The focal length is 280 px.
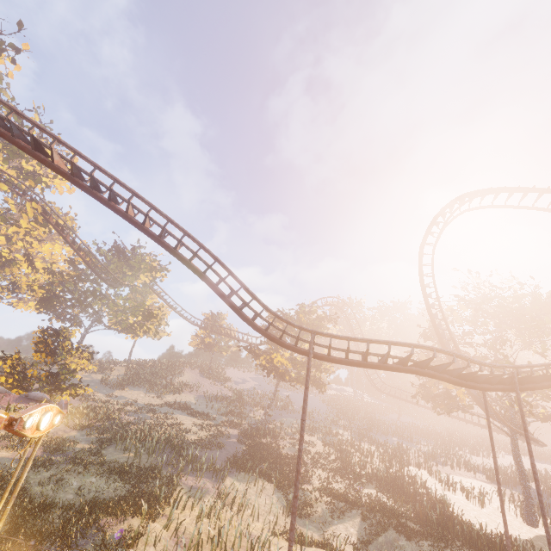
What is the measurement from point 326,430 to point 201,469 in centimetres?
2010

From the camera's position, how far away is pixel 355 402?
60906mm

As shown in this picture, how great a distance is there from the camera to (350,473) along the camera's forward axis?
80.6 ft

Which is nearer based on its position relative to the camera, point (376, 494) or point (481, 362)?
point (481, 362)

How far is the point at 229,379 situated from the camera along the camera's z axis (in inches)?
2121

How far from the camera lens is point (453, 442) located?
41.5 metres

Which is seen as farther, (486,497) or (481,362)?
(486,497)

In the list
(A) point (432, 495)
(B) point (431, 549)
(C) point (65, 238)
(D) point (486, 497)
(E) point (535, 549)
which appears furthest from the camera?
(C) point (65, 238)

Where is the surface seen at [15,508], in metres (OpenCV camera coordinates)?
(-10.94, 9.78, 11.57)

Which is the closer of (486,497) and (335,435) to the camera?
(486,497)

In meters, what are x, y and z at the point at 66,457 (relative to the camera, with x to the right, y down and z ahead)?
(-12.79, 11.15, 16.88)

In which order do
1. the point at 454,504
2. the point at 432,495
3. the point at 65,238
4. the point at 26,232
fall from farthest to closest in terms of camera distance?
the point at 26,232 > the point at 65,238 > the point at 432,495 > the point at 454,504

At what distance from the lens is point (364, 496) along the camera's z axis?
824 inches

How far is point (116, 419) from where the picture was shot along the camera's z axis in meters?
24.3

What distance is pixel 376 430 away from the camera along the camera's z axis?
42.1 metres

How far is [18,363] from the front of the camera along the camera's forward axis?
17641 millimetres

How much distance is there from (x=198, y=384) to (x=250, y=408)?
9.56m

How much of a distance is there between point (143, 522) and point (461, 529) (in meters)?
17.8

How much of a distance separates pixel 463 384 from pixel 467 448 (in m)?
42.5

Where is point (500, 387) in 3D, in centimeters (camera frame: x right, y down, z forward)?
(1172, 585, 1434)

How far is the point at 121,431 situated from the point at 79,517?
1325 centimetres

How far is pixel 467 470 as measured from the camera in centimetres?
3094

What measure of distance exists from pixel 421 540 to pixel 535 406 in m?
22.1
